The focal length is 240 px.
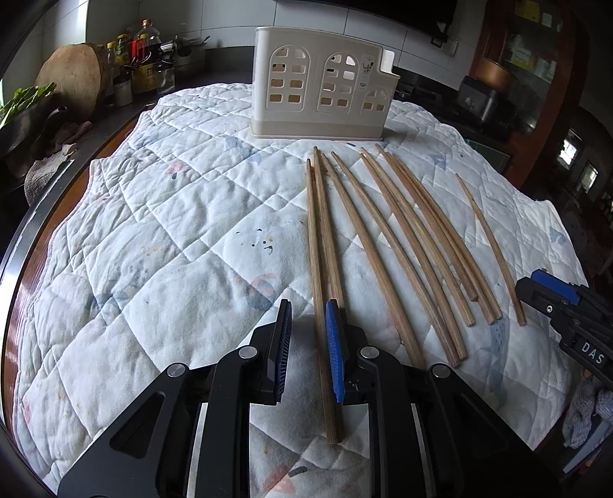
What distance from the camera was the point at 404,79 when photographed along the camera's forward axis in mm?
963

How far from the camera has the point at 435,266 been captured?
16.8cm

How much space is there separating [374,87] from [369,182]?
5.58 inches

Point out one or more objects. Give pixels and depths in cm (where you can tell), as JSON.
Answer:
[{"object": "white quilted cloth", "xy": [153, 230], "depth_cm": 15.8}, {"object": "cream plastic utensil holder", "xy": [322, 84], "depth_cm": 22.8}, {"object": "round wooden block", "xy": [73, 73]}]

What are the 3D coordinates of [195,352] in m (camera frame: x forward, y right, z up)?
(0.109, -0.062, -0.057)

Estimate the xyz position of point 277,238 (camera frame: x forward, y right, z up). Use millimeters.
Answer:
(167, -22, 7)

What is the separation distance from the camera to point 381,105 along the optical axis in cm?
27.5

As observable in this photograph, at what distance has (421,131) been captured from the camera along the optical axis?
410 mm

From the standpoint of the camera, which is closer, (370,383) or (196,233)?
(370,383)

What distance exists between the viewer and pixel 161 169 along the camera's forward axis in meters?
0.212

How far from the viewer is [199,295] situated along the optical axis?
0.131m

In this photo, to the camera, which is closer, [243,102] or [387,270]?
[387,270]

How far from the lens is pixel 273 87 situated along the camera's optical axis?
21.9 centimetres

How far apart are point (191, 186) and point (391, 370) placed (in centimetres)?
21.2

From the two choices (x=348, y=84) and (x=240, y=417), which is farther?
(x=348, y=84)

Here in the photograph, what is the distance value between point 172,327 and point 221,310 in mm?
32

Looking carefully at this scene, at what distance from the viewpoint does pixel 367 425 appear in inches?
3.72

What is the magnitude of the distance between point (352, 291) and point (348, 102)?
23.8 centimetres
